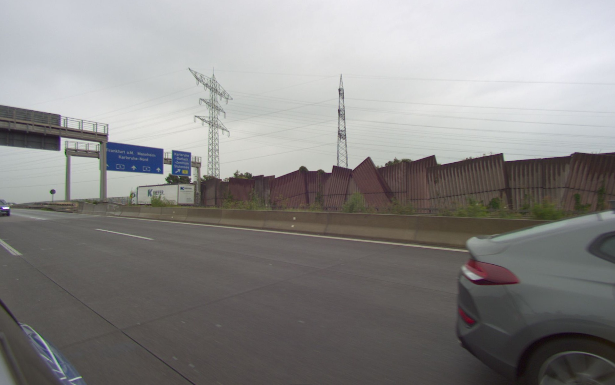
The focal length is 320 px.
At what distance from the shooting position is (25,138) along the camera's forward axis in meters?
29.5

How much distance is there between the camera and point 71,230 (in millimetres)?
14866

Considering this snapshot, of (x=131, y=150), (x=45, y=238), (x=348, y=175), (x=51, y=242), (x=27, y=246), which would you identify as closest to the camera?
(x=27, y=246)

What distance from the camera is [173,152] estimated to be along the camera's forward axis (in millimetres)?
53384

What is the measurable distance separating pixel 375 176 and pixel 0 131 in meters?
35.2

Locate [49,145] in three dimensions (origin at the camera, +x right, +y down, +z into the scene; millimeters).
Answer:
(-24486, -4350, 30874)

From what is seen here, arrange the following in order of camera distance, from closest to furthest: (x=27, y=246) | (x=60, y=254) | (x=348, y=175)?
(x=60, y=254)
(x=27, y=246)
(x=348, y=175)

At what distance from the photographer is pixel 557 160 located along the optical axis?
2457 centimetres

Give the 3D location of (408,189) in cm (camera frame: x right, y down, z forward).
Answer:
(1065, -20, 3209)

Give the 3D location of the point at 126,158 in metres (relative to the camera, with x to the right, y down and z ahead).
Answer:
(-26.41, -4.70, 47.84)

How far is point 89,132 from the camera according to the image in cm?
3240

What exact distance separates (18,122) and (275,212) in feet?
94.3

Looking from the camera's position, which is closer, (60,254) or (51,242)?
(60,254)

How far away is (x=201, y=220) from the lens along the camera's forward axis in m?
18.0

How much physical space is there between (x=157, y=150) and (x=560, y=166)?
5099cm

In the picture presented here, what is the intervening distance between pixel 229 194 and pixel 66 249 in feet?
142

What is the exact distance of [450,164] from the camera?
29.4 meters

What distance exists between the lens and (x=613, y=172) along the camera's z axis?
22302mm

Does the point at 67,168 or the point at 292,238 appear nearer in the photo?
the point at 292,238

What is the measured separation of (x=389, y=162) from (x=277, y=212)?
28185mm

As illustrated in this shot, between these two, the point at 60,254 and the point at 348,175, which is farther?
the point at 348,175

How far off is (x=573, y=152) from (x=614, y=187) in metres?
3.42

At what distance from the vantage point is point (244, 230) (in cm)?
1400
